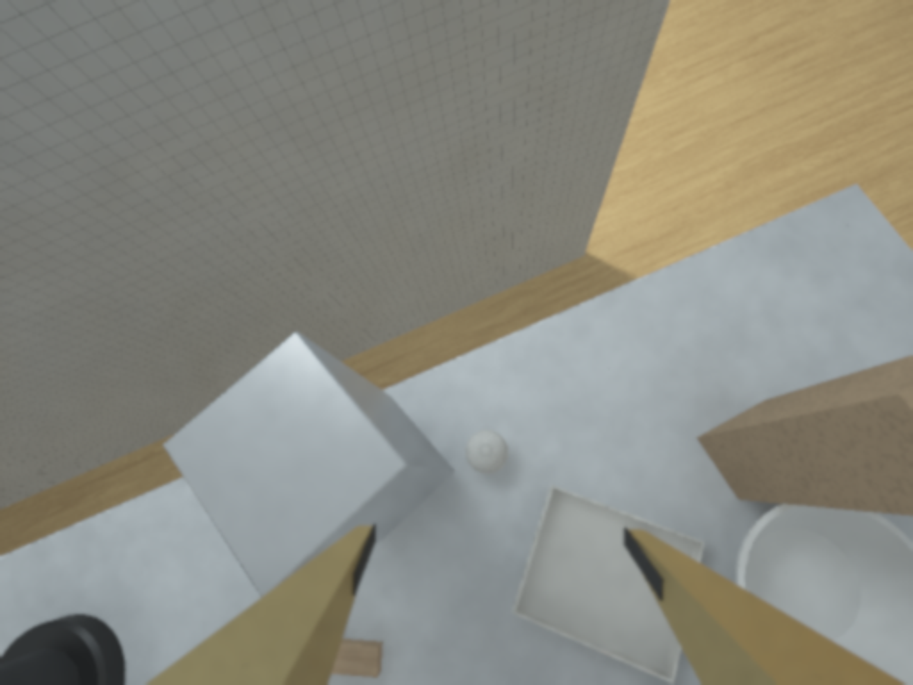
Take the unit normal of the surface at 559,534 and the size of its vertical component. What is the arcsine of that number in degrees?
90 deg
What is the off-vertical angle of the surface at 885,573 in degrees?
29 deg
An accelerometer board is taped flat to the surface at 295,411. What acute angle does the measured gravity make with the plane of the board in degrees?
90 deg
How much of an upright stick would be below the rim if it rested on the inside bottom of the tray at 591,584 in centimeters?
1.1 cm
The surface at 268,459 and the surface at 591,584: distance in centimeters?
23.8 cm
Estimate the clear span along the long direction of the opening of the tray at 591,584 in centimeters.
9.9 cm
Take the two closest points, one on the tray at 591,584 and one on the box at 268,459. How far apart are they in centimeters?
6.7 cm
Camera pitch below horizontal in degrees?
73 deg
